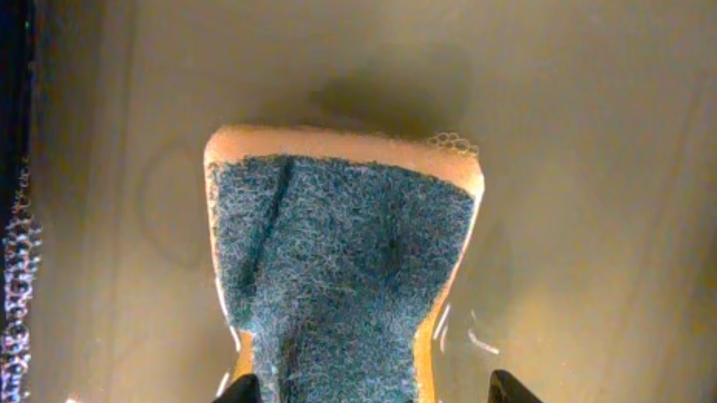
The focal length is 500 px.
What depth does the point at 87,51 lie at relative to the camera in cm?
11.4

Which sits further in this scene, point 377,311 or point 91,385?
point 91,385

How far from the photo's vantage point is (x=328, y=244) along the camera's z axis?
0.316ft

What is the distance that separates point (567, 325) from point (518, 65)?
0.061 m

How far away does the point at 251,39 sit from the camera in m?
0.111

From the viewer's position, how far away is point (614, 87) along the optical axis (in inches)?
4.17

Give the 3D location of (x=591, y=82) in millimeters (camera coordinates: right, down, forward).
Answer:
(50, -25, 106)

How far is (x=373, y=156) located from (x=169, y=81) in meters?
0.051

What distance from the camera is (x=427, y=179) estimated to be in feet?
0.312

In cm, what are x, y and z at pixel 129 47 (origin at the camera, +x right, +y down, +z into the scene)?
(-5.0, -3.4, 11.3)

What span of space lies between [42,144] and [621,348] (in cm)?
14.4

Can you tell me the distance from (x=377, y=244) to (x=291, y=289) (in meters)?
0.019

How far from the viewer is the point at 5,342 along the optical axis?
0.405 feet

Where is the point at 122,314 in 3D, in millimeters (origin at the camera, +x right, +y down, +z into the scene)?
(-59, 28, 126)

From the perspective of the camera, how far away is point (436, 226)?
0.096 metres

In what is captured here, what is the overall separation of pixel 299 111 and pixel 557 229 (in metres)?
0.064

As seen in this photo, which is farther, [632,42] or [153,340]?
[153,340]

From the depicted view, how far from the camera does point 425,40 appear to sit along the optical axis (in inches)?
4.24

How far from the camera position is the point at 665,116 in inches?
4.17

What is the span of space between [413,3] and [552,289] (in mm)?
71

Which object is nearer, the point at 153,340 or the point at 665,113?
the point at 665,113
